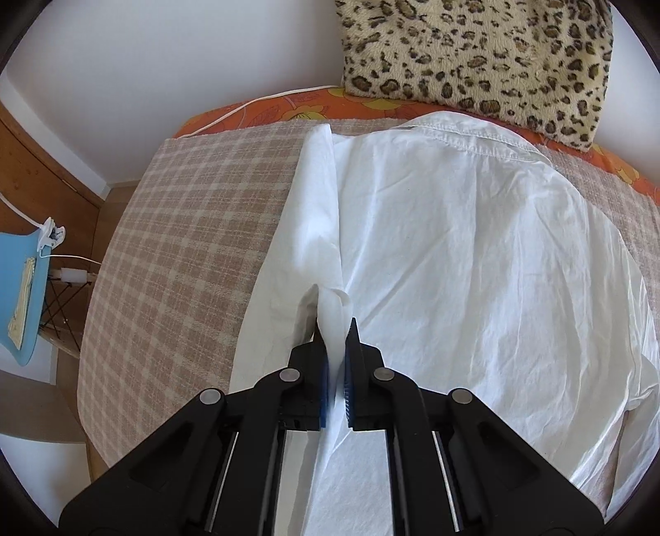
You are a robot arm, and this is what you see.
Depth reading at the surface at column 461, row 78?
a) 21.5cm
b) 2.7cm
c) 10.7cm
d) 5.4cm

a

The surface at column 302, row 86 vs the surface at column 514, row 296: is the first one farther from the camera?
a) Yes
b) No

a

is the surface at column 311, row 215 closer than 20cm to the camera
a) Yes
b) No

a

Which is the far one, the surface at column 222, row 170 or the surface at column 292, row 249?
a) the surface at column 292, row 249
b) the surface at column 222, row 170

b

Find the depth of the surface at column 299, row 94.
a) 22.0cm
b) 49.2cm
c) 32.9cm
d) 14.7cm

c

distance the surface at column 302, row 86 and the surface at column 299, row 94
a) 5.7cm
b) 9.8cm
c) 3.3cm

a

